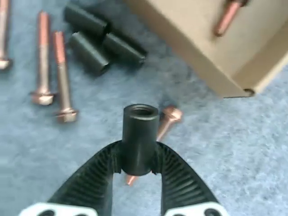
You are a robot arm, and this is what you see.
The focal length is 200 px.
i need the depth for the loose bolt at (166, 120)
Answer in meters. 0.167
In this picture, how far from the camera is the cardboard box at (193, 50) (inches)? 5.5
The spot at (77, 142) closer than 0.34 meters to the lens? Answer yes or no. Yes.
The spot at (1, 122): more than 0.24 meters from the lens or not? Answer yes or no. No.
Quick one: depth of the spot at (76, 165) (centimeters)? 17.6
